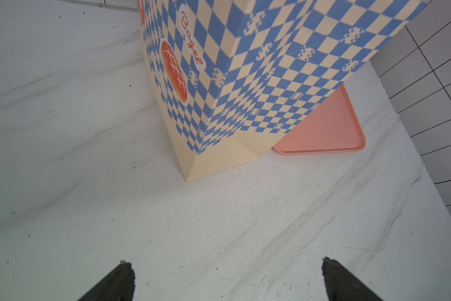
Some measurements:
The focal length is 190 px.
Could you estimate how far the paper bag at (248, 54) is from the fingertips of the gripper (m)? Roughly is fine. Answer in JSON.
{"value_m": 0.11}

